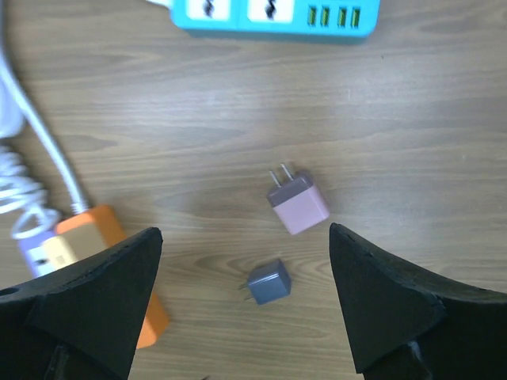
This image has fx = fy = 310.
> Which way, rightward or leftward in the camera's view, must the teal power strip at (321, 19) be slid to knock into the purple power strip at (36, 259)?
leftward
> Treated as a south-up map, would the teal power strip at (321, 19) lie to the north of the purple power strip at (36, 259)?
no
> The arm sets a ruler down so it separates the purple power strip at (36, 259) from the teal power strip at (321, 19). Which side of the ruler is the purple power strip at (36, 259) on in the image, left or right?
left
